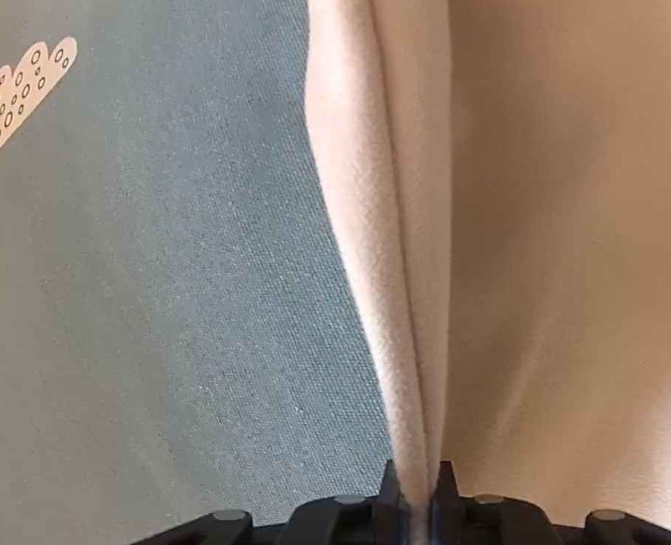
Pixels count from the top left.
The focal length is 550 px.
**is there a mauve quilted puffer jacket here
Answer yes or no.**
no

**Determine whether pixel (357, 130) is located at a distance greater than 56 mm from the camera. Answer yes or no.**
yes

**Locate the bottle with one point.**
This image doesn't seem to have a bottle in it.

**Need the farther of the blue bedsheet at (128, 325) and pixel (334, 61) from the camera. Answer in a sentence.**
I'd go with the blue bedsheet at (128, 325).

